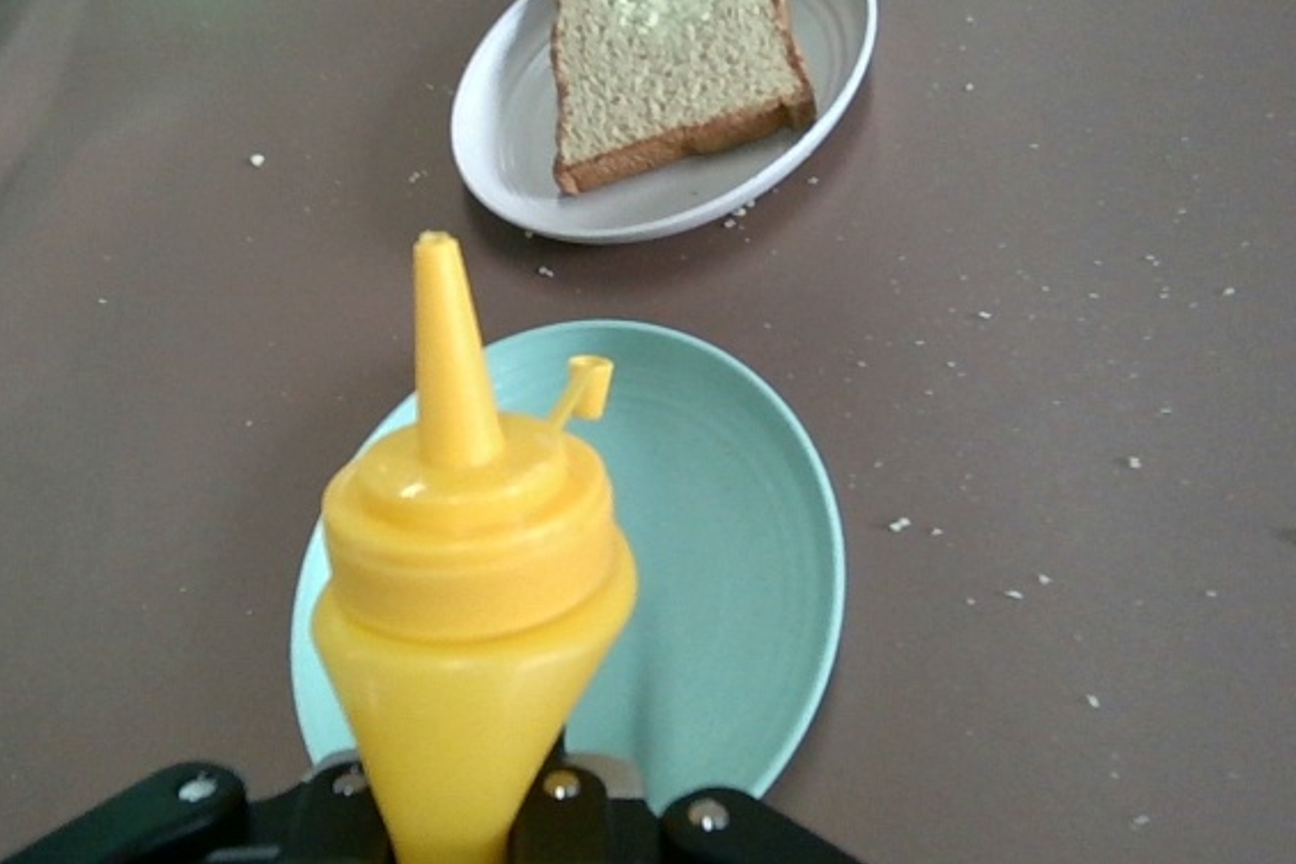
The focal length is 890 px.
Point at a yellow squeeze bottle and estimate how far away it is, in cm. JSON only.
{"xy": [478, 599], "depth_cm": 10.7}
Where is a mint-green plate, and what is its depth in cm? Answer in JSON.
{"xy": [712, 681], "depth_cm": 27.9}
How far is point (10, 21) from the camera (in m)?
0.78
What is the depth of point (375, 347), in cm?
41.8
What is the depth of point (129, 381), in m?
0.48
